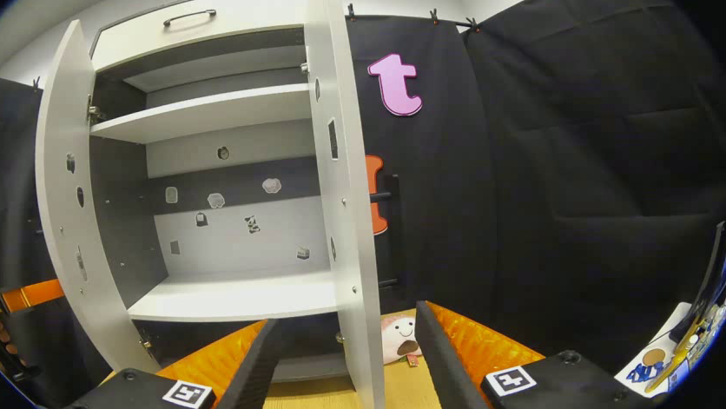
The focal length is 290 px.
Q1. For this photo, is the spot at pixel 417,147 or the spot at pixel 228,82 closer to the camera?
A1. the spot at pixel 228,82

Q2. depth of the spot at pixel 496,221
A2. about 41.5 cm

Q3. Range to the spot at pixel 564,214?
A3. about 30.7 cm

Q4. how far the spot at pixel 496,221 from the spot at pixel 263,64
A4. about 41.1 cm

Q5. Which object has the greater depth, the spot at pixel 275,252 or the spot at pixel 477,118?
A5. the spot at pixel 477,118

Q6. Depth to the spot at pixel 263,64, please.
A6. about 23.6 cm

